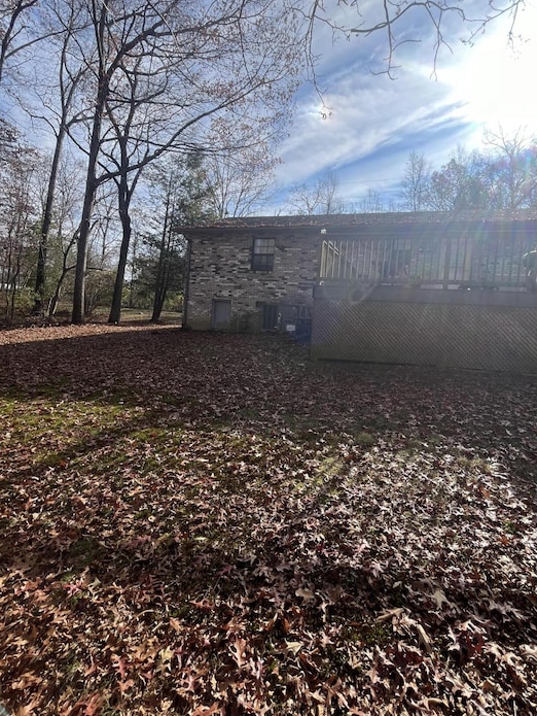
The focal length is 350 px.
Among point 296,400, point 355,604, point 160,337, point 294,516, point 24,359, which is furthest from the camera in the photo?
point 160,337

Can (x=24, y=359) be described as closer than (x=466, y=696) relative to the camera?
No

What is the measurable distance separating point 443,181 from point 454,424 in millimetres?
21207

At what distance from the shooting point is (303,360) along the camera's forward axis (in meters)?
7.93

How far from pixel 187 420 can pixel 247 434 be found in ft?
2.93

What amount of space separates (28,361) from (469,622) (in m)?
8.40

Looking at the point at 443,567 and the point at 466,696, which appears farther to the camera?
the point at 443,567

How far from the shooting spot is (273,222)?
13.6m

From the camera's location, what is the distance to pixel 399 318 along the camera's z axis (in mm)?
6846

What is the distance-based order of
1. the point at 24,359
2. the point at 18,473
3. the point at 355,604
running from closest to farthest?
the point at 355,604 < the point at 18,473 < the point at 24,359

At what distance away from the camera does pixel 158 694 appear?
5.48 feet

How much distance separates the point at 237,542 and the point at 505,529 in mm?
2010

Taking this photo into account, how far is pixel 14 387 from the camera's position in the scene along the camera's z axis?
589 cm

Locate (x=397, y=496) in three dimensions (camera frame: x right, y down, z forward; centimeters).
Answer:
(115, 120, 308)

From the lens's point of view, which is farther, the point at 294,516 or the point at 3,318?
the point at 3,318

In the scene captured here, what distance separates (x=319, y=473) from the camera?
137 inches

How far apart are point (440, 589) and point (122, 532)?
2.20 meters

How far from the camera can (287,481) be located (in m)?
3.35

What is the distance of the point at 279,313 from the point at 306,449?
8874 millimetres

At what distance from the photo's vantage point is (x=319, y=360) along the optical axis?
24.8 feet

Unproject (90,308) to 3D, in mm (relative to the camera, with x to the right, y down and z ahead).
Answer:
(-10123, -2941, 20646)

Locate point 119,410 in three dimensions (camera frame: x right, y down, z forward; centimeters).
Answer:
(-203, 70, 504)

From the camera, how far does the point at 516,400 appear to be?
5148 millimetres
